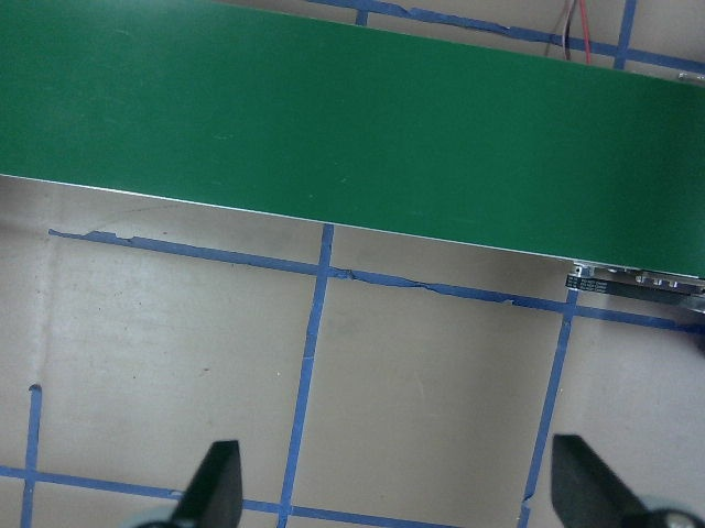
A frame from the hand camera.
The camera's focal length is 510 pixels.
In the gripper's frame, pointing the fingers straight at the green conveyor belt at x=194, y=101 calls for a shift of 13 cm left and 15 cm up.
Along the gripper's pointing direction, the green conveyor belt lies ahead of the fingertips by 25 cm.
